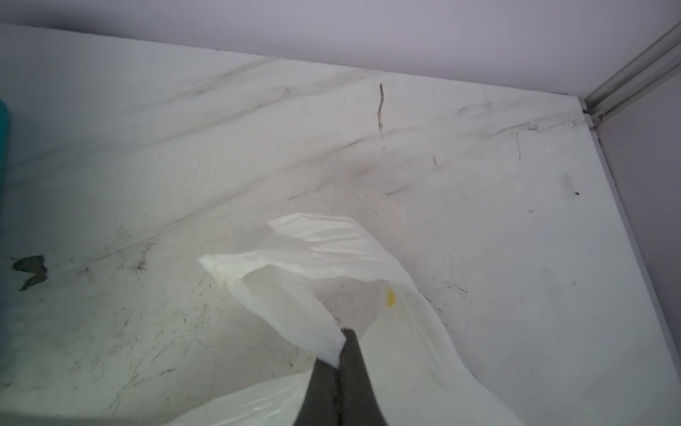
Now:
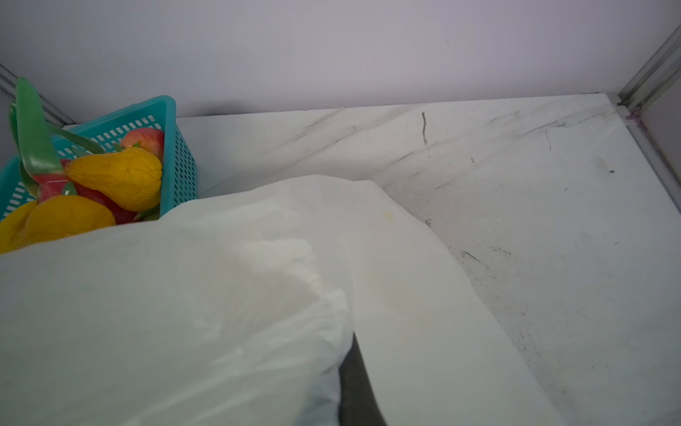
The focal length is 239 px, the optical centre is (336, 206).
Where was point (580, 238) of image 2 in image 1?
[540, 275]
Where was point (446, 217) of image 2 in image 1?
[395, 236]
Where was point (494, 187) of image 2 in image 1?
[456, 200]
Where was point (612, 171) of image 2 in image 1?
[577, 194]
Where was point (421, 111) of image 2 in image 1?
[379, 82]
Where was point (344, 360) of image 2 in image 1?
on the gripper
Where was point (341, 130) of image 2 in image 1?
[267, 91]
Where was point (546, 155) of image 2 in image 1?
[515, 165]
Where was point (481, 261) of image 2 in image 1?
[432, 301]
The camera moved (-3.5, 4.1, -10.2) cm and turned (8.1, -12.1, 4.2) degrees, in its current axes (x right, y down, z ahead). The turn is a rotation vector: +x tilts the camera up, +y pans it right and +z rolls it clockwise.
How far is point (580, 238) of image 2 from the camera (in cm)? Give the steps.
In image 1: (540, 275)
Lens distortion: small
Corrected for the turn = (540, 275) rotated by (-8.1, 12.1, -4.2) degrees = (674, 315)
Disparity in x = 674 - 580 = 94 px
Pixels from centre = 674 - 336 = 338 px
Depth = (focal length * move right - pixels from centre * move ahead) / disparity = (239 * (-3.5) - 338 * (-10.2)) / 94 = (-836.5 - (-3447.6)) / 94 = 2611.1 / 94 = 27.8 cm
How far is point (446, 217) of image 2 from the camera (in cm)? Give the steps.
In image 1: (395, 236)
Lens distortion: small
Corrected for the turn = (395, 236) rotated by (-8.1, 12.1, -4.2) degrees = (459, 268)
Disparity in y = 268 - 217 = 51 px
Pixels from centre = 268 - 206 = 62 px
Depth = (focal length * move down - pixels from centre * move ahead) / disparity = (239 * 4.1 - 62 * (-10.2)) / 51 = (979.9 - (-632.4)) / 51 = 1612.3 / 51 = 31.6 cm
